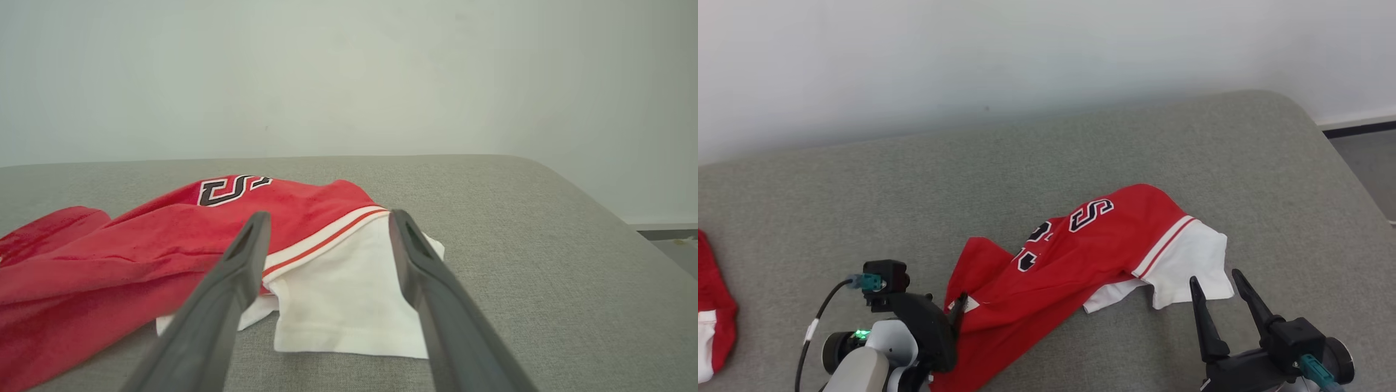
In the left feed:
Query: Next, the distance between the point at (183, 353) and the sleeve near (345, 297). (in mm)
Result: I'd say 163 millimetres.
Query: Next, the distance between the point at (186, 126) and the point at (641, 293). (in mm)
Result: I'd say 764 millimetres.
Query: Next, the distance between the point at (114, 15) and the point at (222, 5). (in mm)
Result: I'd say 210 millimetres.
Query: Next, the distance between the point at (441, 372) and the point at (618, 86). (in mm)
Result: I'd say 830 millimetres.
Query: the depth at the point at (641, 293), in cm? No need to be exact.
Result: I'd estimate 25 centimetres.
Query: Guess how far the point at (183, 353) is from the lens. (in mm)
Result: 60 millimetres or so.
